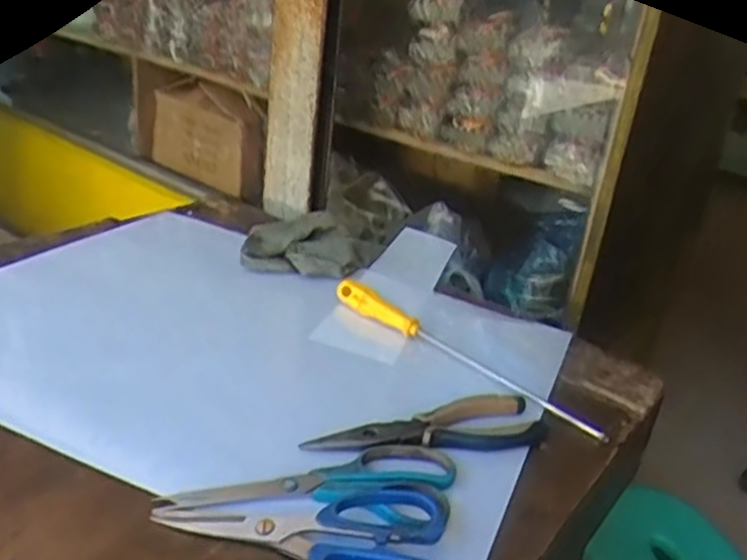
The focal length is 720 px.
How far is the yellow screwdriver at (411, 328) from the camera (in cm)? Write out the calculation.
Edges: (339, 281), (602, 441)
Real size across the view ≈ 28.7 cm
Size in pixels = √((602 - 339)² + (441 - 281)²) = 308 px
Depth = focal length · real size / size in pixels = 720 · 28.7 / 308 = 67.1 cm
